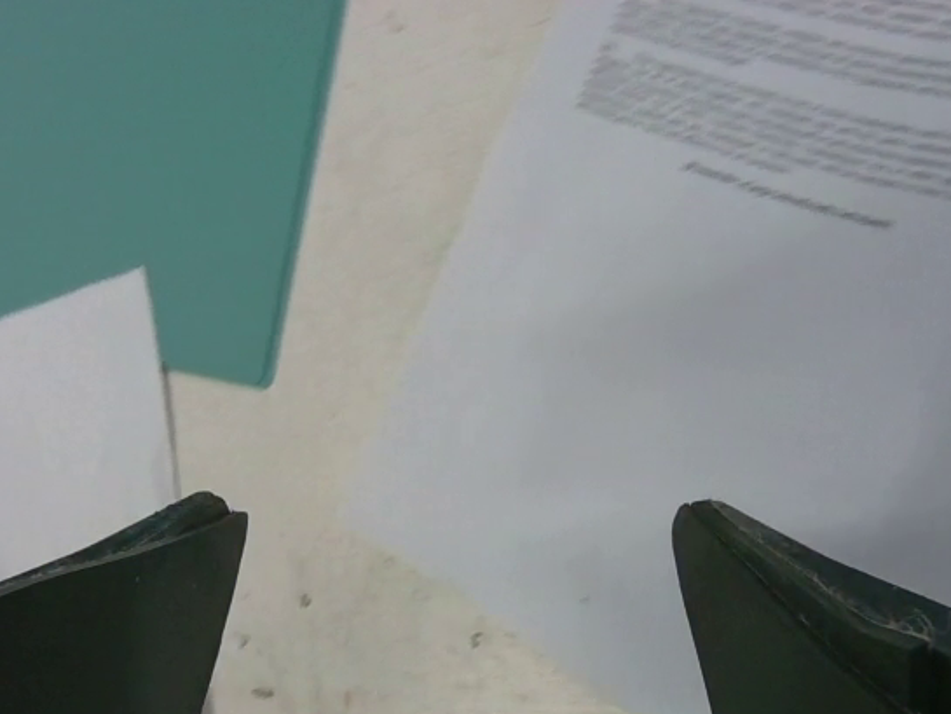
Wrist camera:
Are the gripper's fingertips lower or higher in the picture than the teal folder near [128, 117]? lower
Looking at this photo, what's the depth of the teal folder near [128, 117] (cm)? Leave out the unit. 36.9
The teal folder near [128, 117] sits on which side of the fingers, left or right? left
